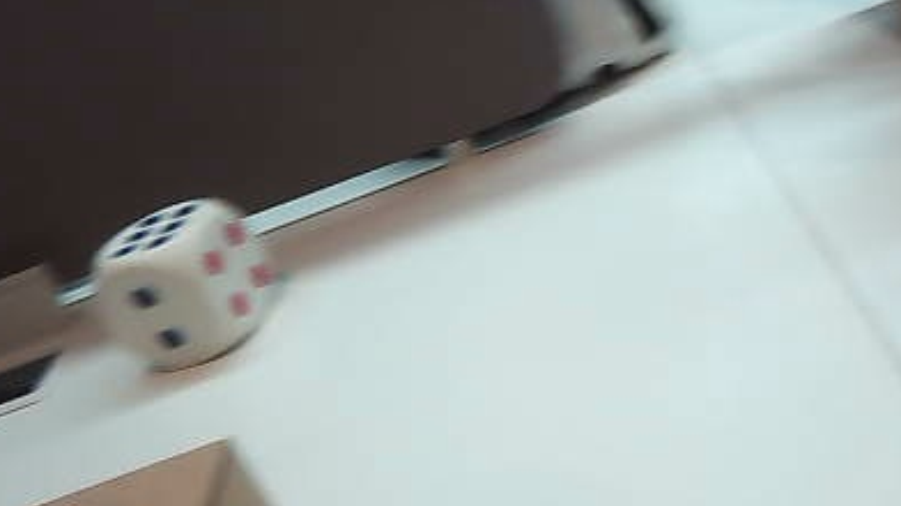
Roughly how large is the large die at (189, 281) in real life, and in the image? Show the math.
Physical size ≈ 10.9 cm
Opposite edges: (104, 324), (260, 246)
Apparent size = √((260 - 104)² + (324 - 246)²) = 174 px
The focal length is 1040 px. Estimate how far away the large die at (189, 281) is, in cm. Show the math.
Depth = focal length · physical size / apparent size = 1040 · 10.9 / 174 = 65.1 cm
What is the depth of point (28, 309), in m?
0.794
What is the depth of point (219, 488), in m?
0.425
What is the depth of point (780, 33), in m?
0.792
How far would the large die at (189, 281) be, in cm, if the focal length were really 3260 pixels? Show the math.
Depth = focal length · physical size / apparent size = 3260 · 10.9 / 174 = 204.2 cm
